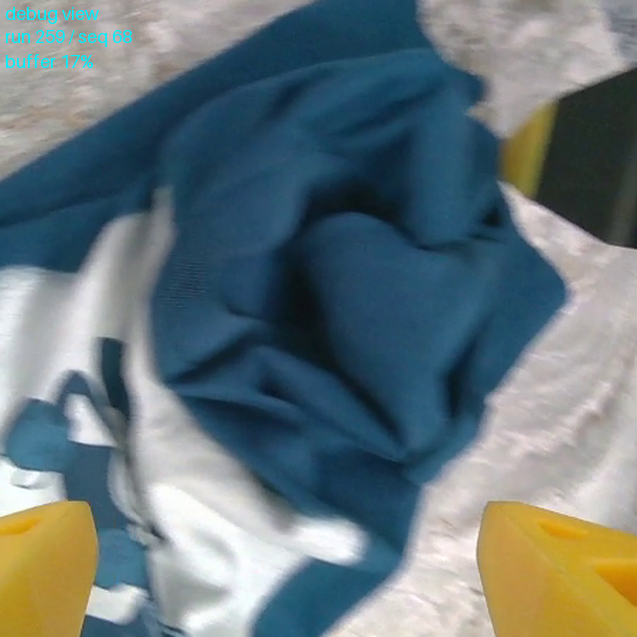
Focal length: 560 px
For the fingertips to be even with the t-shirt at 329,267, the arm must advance 116 millimetres.
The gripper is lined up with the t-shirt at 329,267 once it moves 15 millimetres to the right and 6 millimetres up.
